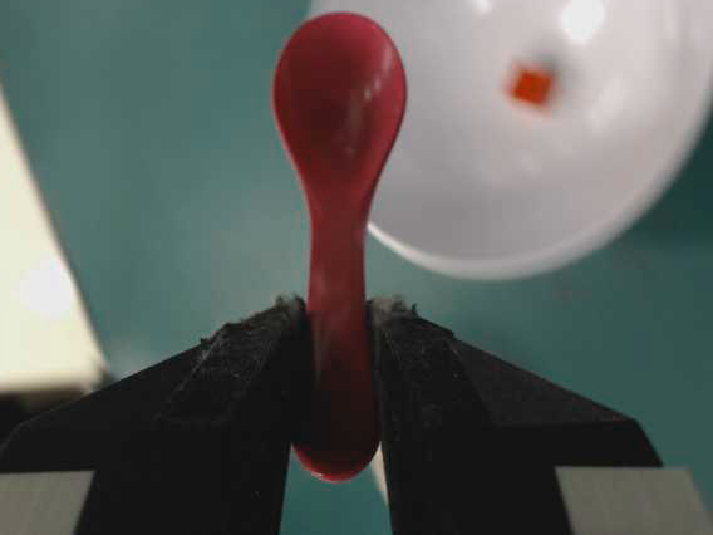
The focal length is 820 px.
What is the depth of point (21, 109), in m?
0.56
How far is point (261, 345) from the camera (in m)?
0.12
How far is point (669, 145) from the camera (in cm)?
24.8
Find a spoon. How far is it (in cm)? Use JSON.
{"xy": [337, 131], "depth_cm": 16.8}
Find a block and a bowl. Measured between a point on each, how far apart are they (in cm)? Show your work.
Block: at (532, 84), depth ~ 30.5 cm
Bowl: at (576, 183), depth ~ 28.9 cm
Difference across the image ~ 4.1 cm
Depth difference = 30.5 - 28.9 = 1.6 cm
Distance = sqrt(difference across the image**2 + depth difference**2) = sqrt(4.1**2 + 1.6**2) = 4.4 cm
